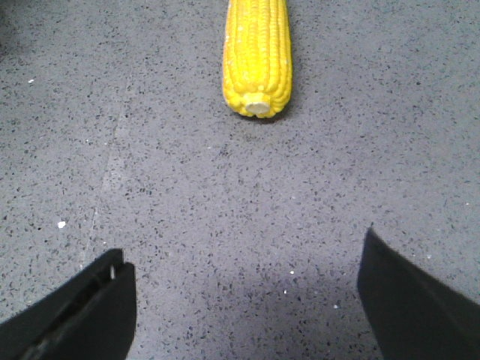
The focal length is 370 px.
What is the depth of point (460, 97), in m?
0.299
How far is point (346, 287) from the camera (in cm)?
23.0
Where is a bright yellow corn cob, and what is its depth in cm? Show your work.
Position in the image: (257, 54)
Edges: (223, 58), (290, 58)
Span in the image = 290 - 223 = 67 px
Physical span ≈ 4.9 cm
Distance = focal length · physical span / span in the image = 370 · 4.9 / 67 = 27.1 cm
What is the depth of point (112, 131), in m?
0.285
